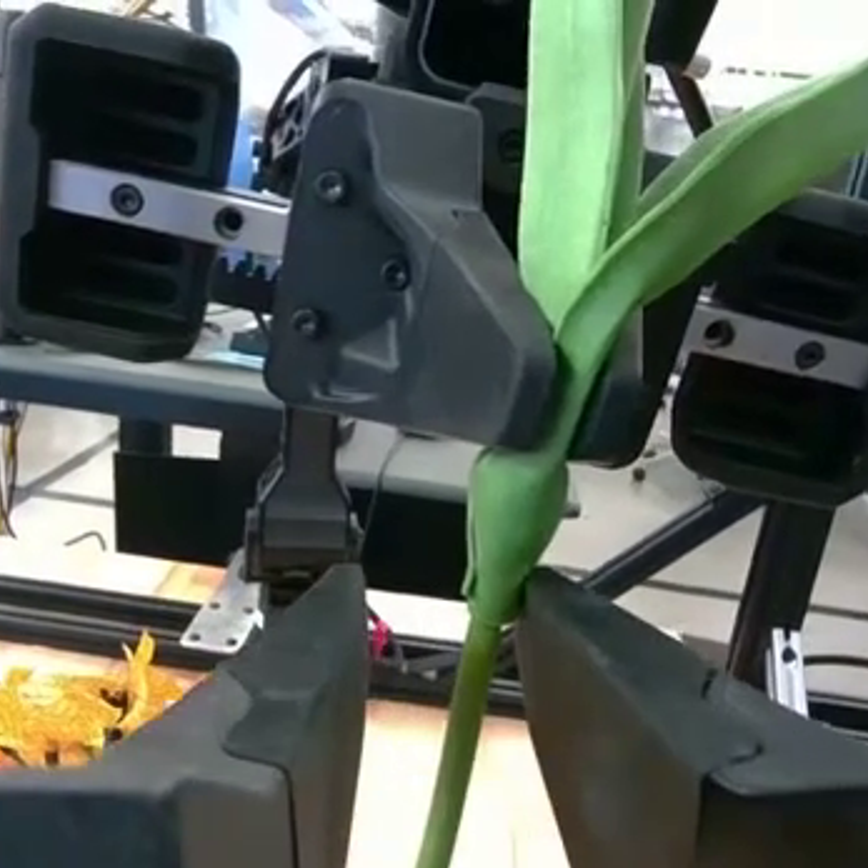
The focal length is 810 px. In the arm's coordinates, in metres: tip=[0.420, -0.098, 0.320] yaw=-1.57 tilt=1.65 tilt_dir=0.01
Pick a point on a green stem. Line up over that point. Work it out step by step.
Green stem: pixel (481, 629)
Spot straight below the gripper: (444, 598)
Gap right in the image: about 0.005 m
Gap up in the image: about -0.003 m
Image right, in the arm's axes = (cos(yaw), sin(yaw)) = (cos(-1.57), sin(-1.57)) = (0.001, -1.000)
Image up, in the arm's axes = (-sin(yaw), cos(yaw)) = (1.000, 0.001)
Move = gap right * image right + gap up * image up = 0.005 * (0.001, -1.000) + (-0.003) * (1.000, 0.001) = (-0.003, -0.005) m
Goal = tip + move = (0.420, -0.098) + (-0.003, -0.005) = (0.417, -0.103) m
Distance to move = sqrt((-0.003)^2 + (-0.005)^2) = 0.006 m
Lined up before moving (within 0.02 m)? 0.006 < 0.02, so yes
